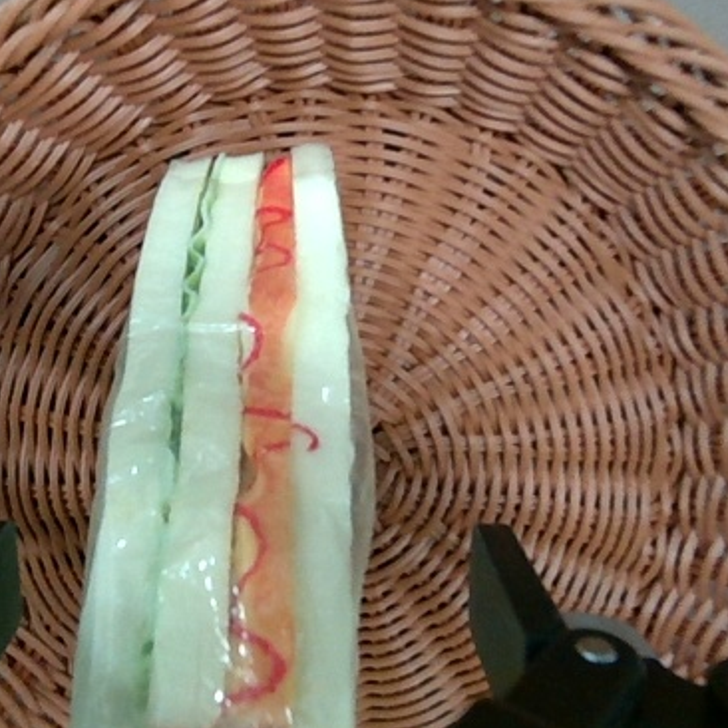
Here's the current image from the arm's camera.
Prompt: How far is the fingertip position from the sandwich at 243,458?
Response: 23 millimetres

